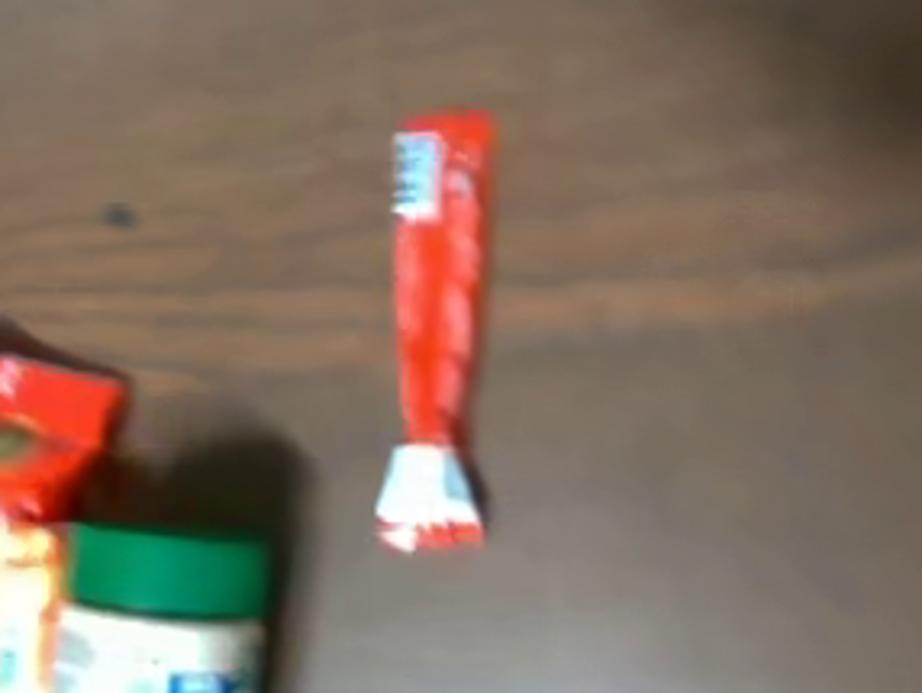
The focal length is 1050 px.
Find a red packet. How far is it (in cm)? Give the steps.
Location: (427, 510)
Edge pixels: (429, 550), (440, 115)
Size in pixels = sqrt((440 - 429)^2 + (550 - 115)^2) = 435 px
True size ≈ 15.5 cm
Distance = focal length * true size / size in pixels = 1050 * 15.5 / 435 = 37.4 cm
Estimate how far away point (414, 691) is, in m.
0.355
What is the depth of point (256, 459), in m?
0.385
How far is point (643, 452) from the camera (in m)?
0.341
